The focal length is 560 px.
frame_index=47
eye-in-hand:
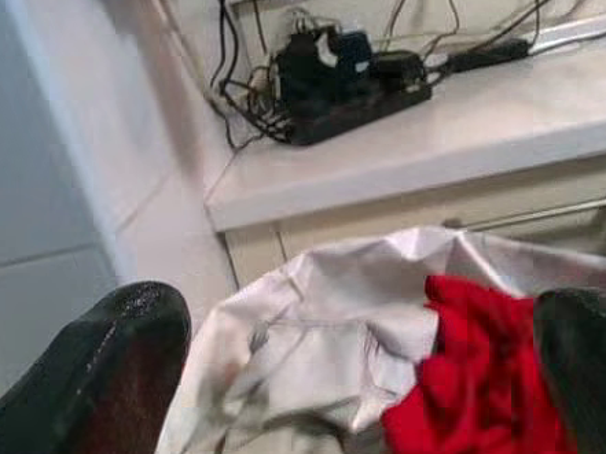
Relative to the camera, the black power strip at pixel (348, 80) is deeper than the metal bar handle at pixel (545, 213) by twenty-three centimetres.
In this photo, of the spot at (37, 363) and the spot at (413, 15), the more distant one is the spot at (413, 15).
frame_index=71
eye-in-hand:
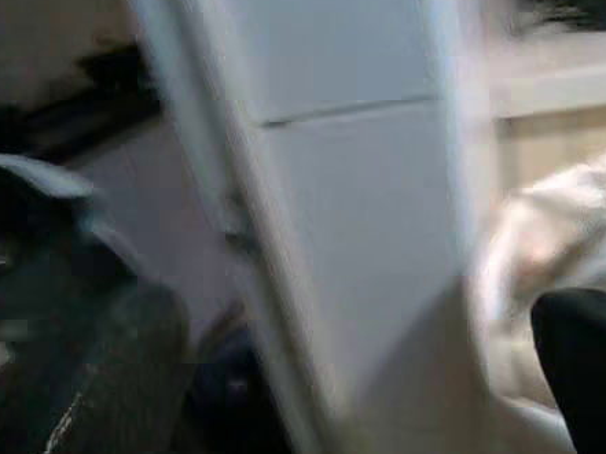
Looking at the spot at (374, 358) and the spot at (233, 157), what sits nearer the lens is the spot at (233, 157).
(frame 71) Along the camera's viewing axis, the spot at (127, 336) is eight centimetres out.
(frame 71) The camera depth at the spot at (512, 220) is thirty-five centimetres.
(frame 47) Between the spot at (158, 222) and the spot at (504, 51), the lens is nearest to the spot at (158, 222).
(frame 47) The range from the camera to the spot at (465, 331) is thirty-four centimetres.
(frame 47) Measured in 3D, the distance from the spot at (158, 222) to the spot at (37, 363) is thirty-six centimetres.
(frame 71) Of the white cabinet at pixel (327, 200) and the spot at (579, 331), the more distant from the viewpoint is the white cabinet at pixel (327, 200).
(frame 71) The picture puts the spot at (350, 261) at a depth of thirty-nine centimetres.
